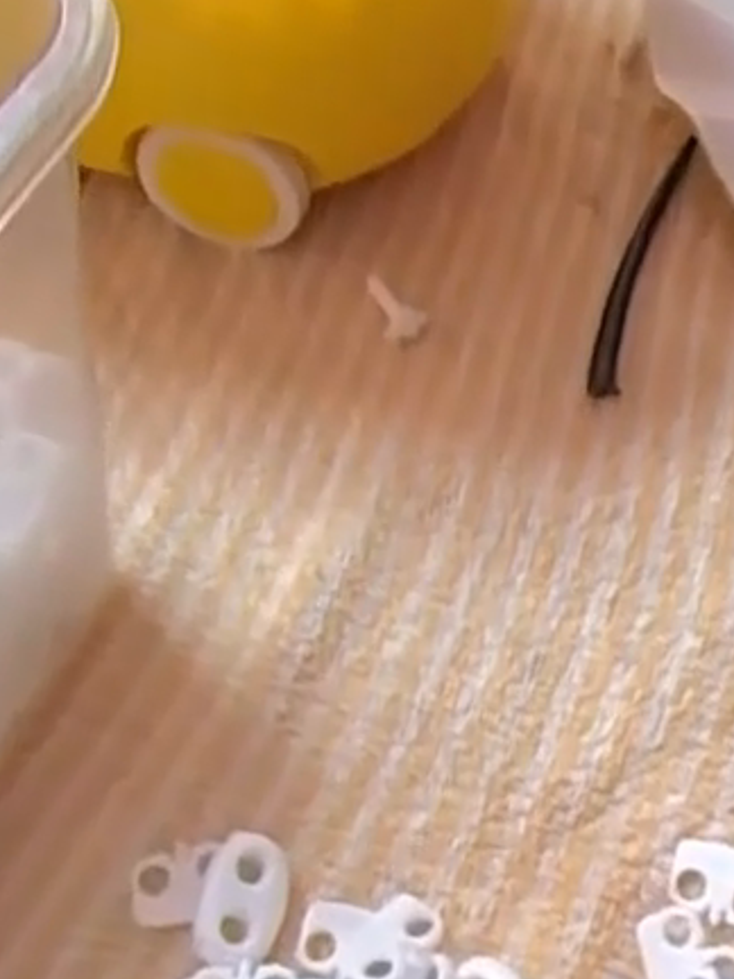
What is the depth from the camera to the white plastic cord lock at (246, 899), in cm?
24.0
